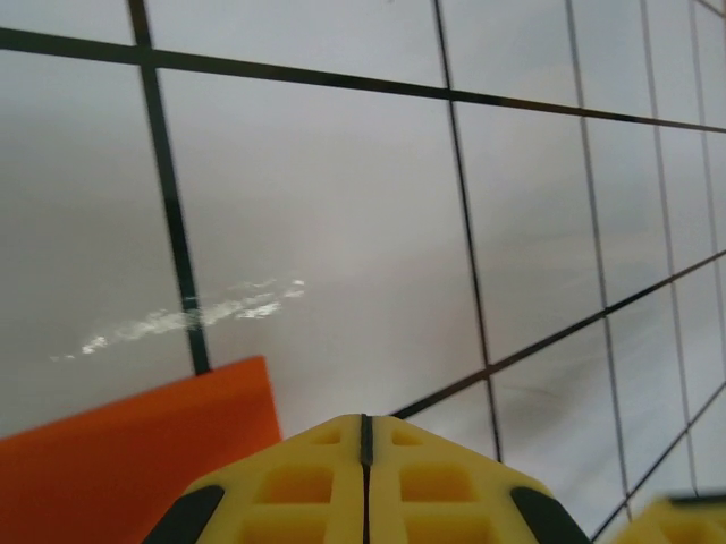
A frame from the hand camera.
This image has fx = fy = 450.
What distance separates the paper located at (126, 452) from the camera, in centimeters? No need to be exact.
Approximately 9 cm.
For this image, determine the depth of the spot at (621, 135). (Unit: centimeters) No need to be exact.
Depth: 25 cm.
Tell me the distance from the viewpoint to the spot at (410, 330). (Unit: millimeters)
That's 140 mm.
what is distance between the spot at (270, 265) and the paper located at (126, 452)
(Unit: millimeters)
Just about 51 mm.
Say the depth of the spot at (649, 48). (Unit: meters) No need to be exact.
Roughly 0.28 m from the viewpoint.
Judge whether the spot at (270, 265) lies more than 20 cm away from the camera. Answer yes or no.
No
